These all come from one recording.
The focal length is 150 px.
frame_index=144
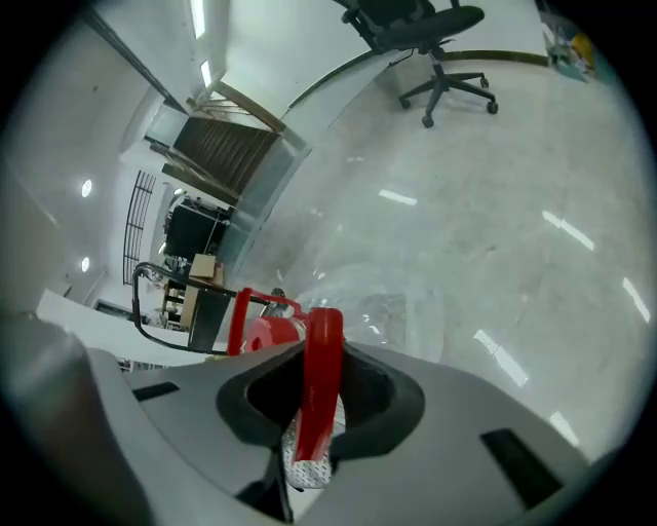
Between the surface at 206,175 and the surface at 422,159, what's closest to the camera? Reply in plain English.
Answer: Of the surface at 206,175 and the surface at 422,159, nearest the camera position is the surface at 422,159.
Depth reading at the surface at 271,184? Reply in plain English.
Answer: Looking through the camera, the surface at 271,184 is about 1148 mm away.
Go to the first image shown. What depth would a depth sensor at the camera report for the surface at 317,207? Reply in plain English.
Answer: In camera coordinates, the surface at 317,207 has a depth of 1011 mm.
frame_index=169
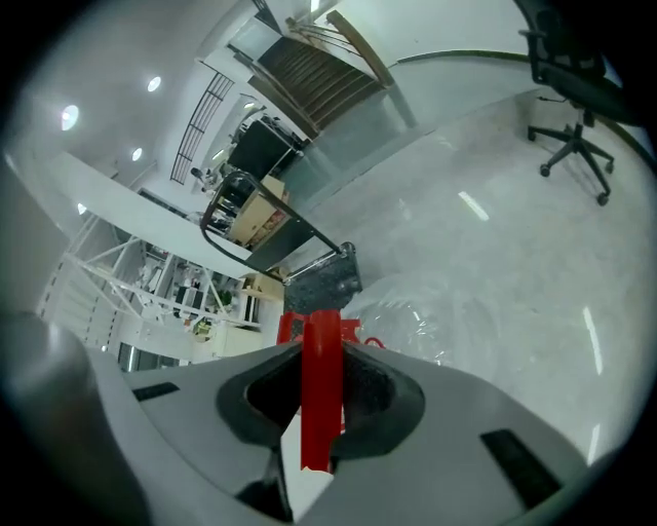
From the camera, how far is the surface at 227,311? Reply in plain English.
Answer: Along the camera's viewing axis, the surface at 227,311 is 1524 mm out.
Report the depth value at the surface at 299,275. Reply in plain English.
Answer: In this image, the depth of the surface at 299,275 is roughly 1066 mm.
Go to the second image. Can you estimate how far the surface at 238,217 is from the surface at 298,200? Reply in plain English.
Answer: The vector from the surface at 298,200 to the surface at 238,217 has a length of 816 mm.
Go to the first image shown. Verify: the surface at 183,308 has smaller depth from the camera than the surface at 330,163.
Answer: No
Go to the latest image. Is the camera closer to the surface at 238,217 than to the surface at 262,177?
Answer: Yes
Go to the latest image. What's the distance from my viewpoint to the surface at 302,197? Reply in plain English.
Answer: From the lens, the surface at 302,197 is about 1296 mm away.
